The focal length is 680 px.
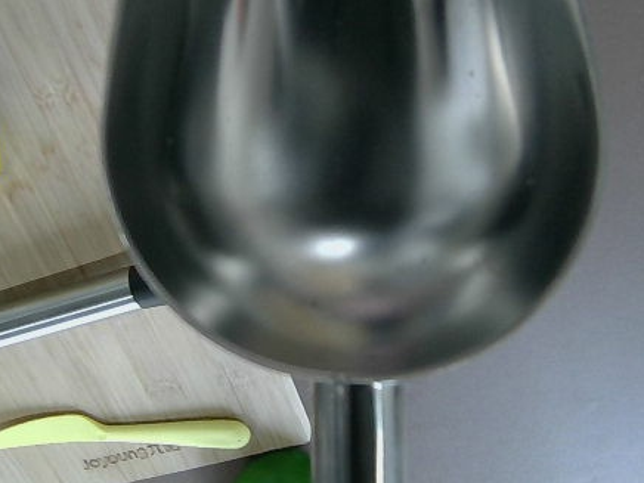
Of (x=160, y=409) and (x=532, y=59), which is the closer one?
(x=532, y=59)

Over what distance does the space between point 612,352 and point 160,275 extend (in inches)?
14.74

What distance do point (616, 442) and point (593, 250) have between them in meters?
0.151

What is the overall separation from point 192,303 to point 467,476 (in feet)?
1.328

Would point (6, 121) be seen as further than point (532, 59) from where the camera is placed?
Yes

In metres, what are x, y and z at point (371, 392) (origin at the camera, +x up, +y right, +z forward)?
(-0.023, 0.007, 0.103)

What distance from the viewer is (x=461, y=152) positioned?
0.130 metres

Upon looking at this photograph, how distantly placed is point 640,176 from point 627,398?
0.507ft

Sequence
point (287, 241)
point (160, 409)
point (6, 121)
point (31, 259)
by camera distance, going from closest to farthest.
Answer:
point (287, 241)
point (6, 121)
point (31, 259)
point (160, 409)

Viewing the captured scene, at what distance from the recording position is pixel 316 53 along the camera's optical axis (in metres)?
0.130

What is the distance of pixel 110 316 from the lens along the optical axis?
1.223 ft

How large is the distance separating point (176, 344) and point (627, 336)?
0.895 ft

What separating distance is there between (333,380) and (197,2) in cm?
7.7

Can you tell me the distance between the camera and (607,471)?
0.476 metres

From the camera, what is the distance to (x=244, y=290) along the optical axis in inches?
4.91

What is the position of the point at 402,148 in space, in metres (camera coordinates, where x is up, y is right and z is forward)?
(0.017, 0.015, 0.128)

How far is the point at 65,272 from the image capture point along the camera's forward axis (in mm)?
382

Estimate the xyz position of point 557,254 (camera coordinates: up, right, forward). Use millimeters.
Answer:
(-3, 46, 137)

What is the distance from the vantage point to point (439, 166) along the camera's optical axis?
0.128m

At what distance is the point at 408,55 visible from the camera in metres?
0.131

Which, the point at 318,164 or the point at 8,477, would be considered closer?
the point at 318,164

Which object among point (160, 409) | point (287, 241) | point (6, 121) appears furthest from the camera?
point (160, 409)

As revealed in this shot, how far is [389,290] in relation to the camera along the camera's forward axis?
126mm
